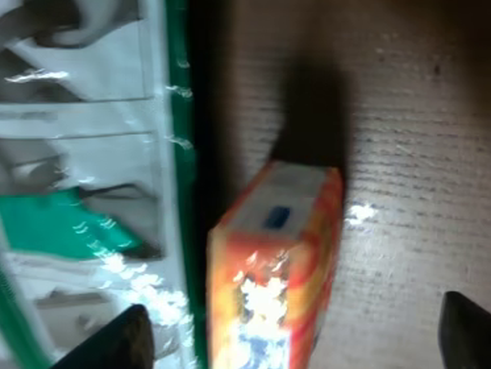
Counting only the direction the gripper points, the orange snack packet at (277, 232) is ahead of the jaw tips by 19 mm.
